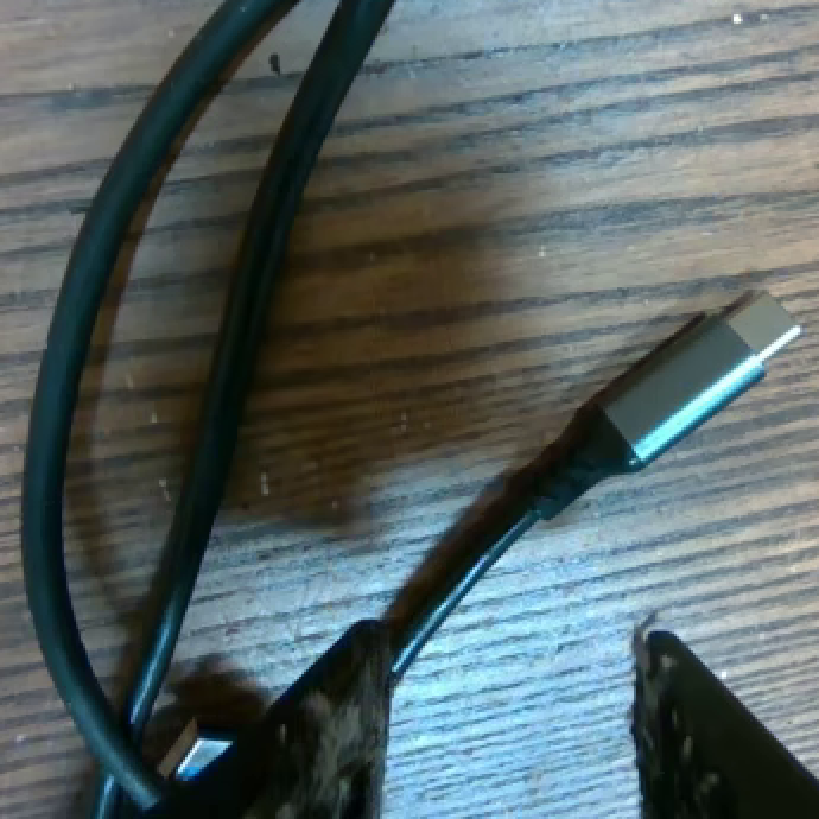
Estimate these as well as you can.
The overall length of the small silver connector at [703, 366] works out to 3 cm.
To grasp the small silver connector at [703, 366], the gripper must open about 1 cm.
